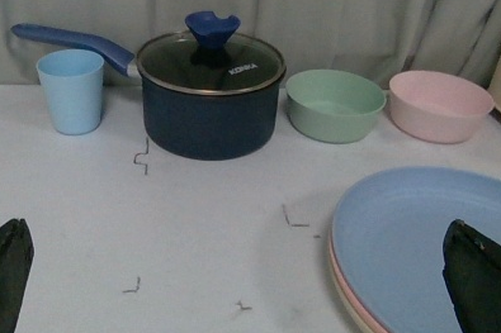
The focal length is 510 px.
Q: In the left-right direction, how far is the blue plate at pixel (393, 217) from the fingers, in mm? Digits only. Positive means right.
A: +188
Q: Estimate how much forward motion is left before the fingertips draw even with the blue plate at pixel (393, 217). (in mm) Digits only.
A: 278
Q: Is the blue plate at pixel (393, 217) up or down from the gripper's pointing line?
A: down
